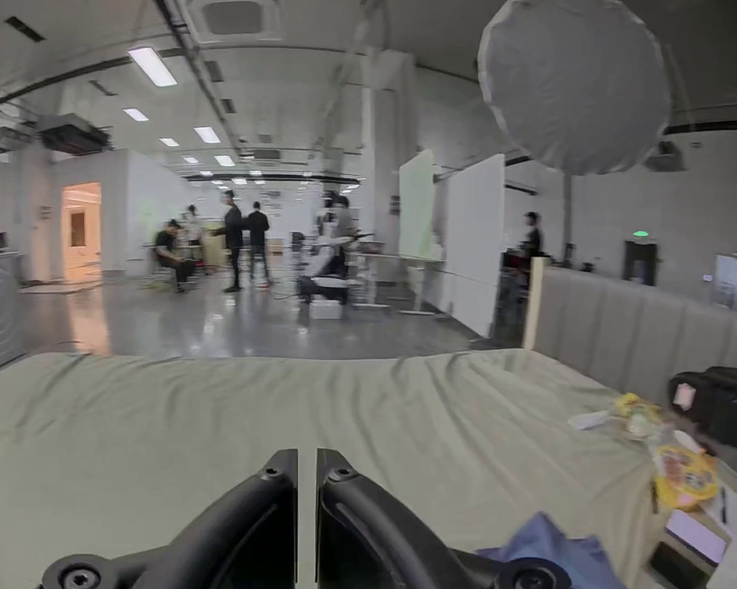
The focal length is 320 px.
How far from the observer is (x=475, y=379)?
914 mm

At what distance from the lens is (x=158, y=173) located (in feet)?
19.93

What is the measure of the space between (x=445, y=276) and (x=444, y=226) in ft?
2.10

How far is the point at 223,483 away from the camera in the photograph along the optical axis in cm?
39.5

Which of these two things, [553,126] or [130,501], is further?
[553,126]

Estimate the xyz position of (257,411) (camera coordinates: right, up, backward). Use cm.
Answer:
(-23.6, -25.7, -62.8)

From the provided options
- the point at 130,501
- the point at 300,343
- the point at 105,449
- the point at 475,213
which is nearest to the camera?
the point at 130,501

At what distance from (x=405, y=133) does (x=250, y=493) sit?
683.7 centimetres

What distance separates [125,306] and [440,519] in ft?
14.89

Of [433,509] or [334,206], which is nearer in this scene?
[433,509]

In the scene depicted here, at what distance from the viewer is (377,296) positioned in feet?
16.25

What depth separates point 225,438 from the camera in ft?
1.68

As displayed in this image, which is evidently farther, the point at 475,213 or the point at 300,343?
the point at 475,213

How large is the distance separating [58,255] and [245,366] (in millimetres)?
7419

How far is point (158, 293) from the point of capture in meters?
4.31

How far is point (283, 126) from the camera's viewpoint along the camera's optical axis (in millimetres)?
7027

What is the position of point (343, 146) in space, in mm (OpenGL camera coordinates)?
(-468, 3497, -6983)

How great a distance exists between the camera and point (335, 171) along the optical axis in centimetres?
724.5

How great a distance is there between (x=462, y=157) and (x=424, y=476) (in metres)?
7.58

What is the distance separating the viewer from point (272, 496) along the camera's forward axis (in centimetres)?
7.2

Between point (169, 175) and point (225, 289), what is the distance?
13.644 ft

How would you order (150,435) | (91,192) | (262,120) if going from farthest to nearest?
(262,120) > (91,192) > (150,435)

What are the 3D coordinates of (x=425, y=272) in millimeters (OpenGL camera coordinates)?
(838, 327, -4571)
